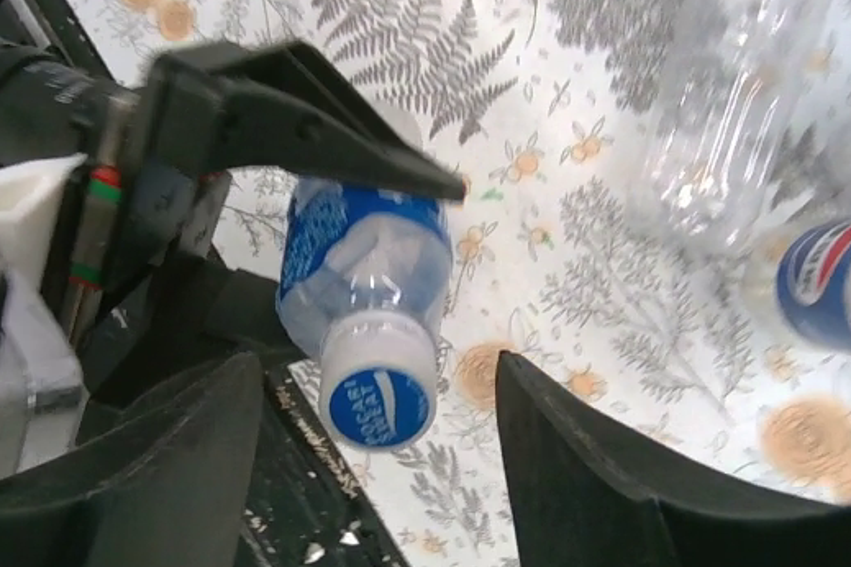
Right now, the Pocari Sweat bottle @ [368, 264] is 0.048 meters from the gripper tips.
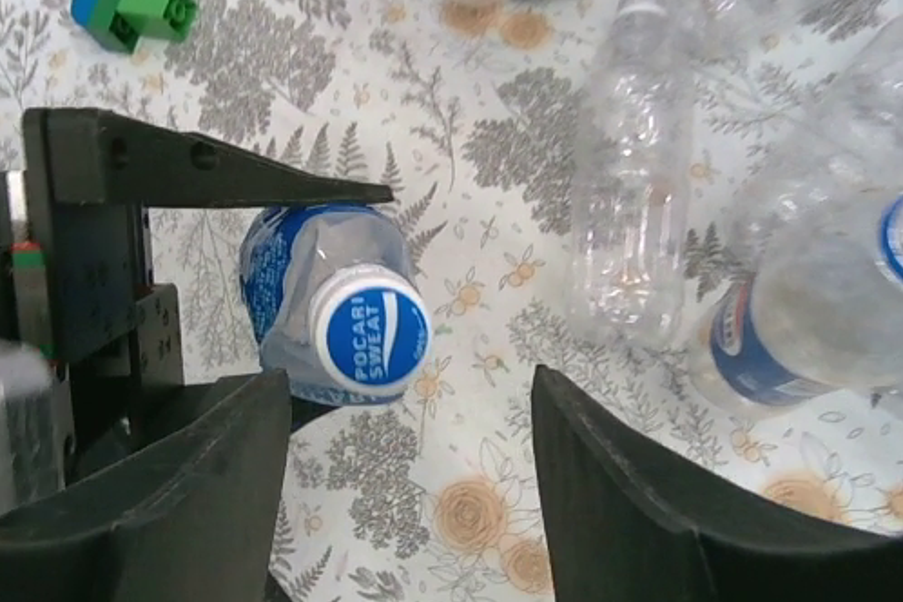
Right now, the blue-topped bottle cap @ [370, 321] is 0.025 meters from the gripper tips.
